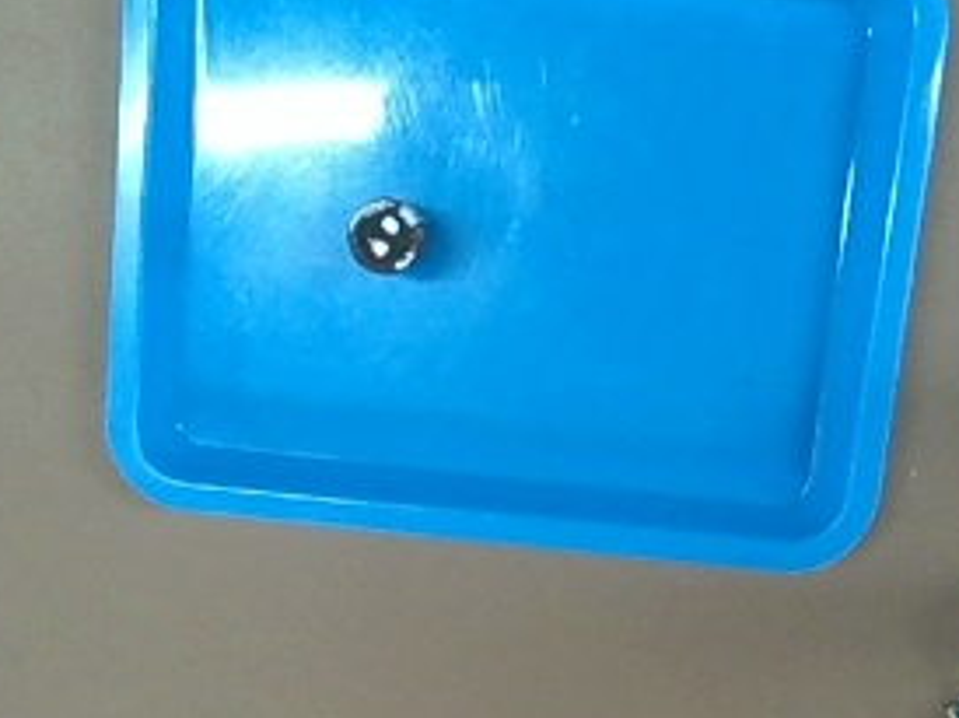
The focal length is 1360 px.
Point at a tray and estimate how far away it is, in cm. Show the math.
Location: (841, 422)
Endpoints: (116, 179), (914, 261)
Size in pixels = √((914 - 116)² + (261 - 179)²) = 802 px
True size ≈ 33.3 cm
Distance from the camera = focal length · true size / size in pixels = 1360 · 33.3 / 802 = 56.5 cm
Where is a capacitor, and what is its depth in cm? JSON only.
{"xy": [390, 232], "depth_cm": 54.6}
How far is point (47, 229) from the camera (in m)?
0.594
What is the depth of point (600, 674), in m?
0.630
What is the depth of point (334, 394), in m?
0.606
